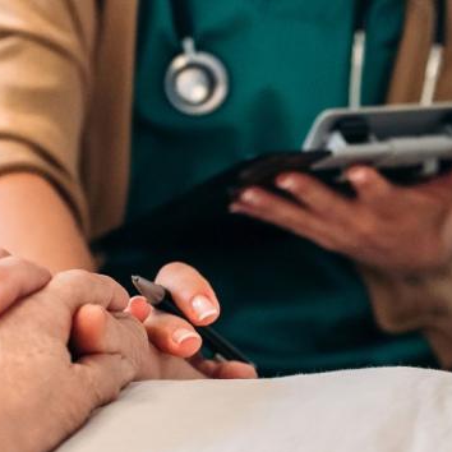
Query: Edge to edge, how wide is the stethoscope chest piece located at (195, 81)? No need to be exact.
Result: It's about 41 mm across.
